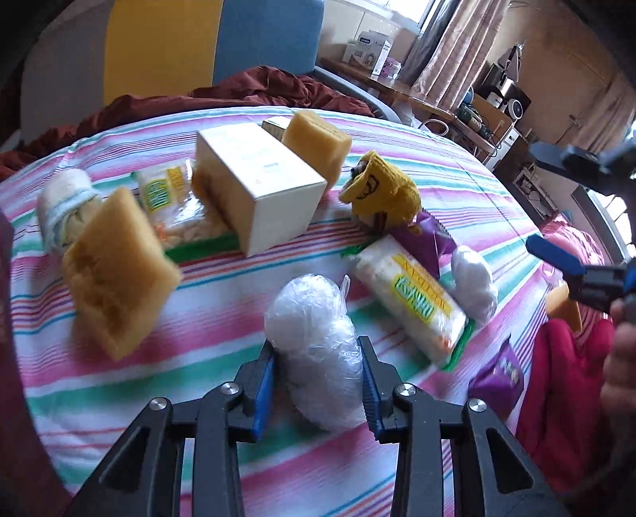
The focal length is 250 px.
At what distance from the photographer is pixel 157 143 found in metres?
0.20

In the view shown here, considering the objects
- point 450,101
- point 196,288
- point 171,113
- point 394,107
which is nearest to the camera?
point 196,288

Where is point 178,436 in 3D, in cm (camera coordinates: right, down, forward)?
(-4.8, 5.6, 6.2)

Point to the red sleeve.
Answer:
[565, 378]

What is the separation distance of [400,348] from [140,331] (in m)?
0.15

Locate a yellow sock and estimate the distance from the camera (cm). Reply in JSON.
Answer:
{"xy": [382, 195], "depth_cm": 17.5}

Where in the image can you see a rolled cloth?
(64,207)

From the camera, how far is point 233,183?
0.424 feet

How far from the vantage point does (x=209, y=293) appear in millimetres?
135

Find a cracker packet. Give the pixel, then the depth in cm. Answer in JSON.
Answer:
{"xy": [413, 302], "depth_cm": 14.7}

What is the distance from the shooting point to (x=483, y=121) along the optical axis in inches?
50.82

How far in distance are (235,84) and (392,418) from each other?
1.838 ft

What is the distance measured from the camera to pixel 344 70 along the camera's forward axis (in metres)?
0.76

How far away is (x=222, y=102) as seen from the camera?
28.5 cm

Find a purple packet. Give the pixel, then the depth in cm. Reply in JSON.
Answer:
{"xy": [501, 374], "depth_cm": 12.0}

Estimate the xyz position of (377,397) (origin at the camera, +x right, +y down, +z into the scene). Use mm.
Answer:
(22, 42, 77)

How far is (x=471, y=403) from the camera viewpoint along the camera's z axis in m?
0.07

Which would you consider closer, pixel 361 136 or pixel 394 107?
pixel 361 136

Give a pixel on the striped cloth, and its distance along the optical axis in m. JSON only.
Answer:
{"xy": [223, 318], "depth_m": 0.129}

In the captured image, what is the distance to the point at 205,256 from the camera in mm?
146

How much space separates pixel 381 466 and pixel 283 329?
0.10 metres

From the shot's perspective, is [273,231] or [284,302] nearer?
[284,302]

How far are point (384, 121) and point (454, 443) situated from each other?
0.55m
